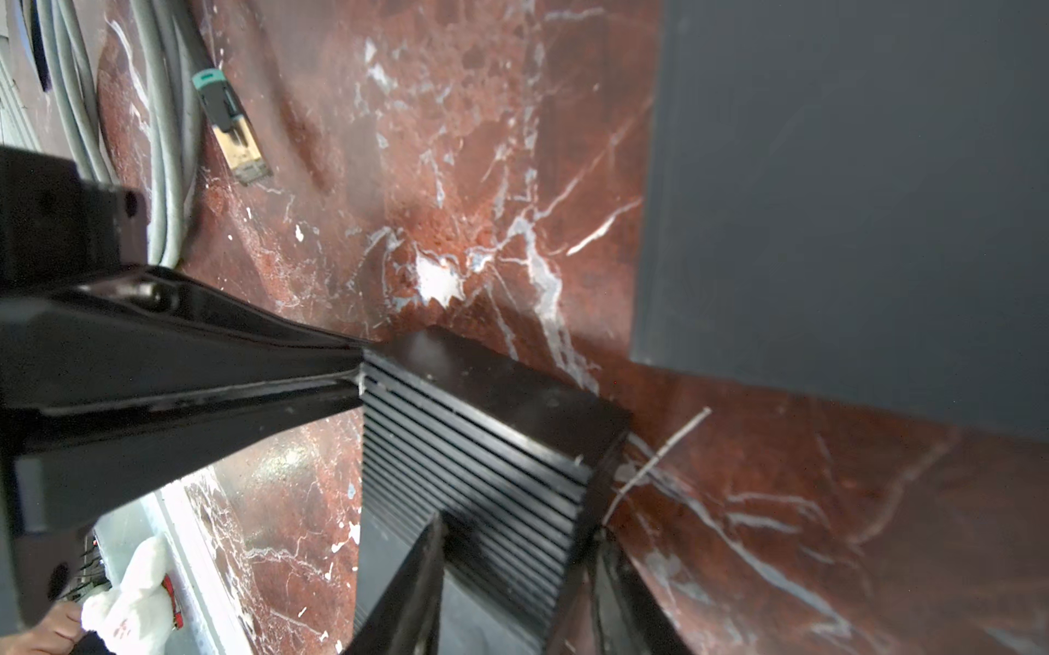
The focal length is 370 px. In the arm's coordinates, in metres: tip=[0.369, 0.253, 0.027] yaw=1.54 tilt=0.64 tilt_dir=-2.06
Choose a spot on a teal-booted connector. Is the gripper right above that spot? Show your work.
Teal-booted connector: pixel (231, 128)
Where the gripper would land: (507, 541)
Offset right in the image ≈ -0.118 m
Offset up in the image ≈ 0.108 m
Image right, in the arm's axes = (cos(yaw), sin(yaw)) = (cos(1.54), sin(1.54)) = (0.031, 1.000)
Image up, in the arm's axes = (-sin(yaw), cos(yaw)) = (-1.000, 0.031)
Move = offset right × image right + offset up × image up = -0.118 × (0.031, 1.000) + 0.108 × (-1.000, 0.031) = (-0.112, -0.115) m
Target = tip + move = (0.369, 0.253) + (-0.112, -0.115) = (0.257, 0.138) m
Distance to move = √((-0.112)² + (-0.115)²) = 0.161 m
Lined up (within 0.02 m)? 0.161 ≥ 0.02, so no
